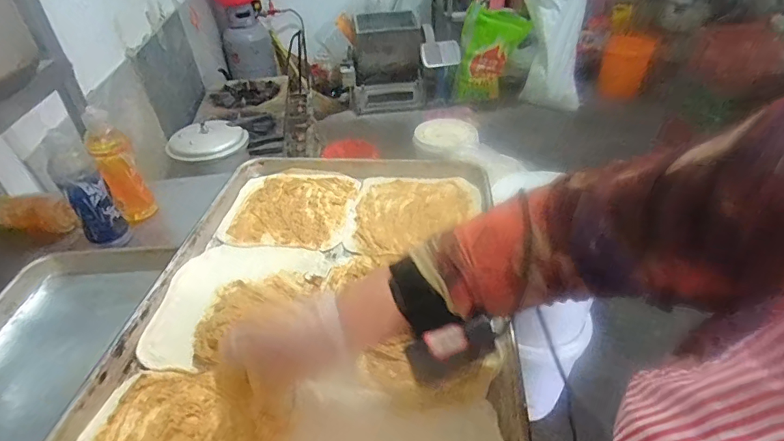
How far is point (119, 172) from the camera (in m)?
0.832
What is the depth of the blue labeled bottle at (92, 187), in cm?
79.1
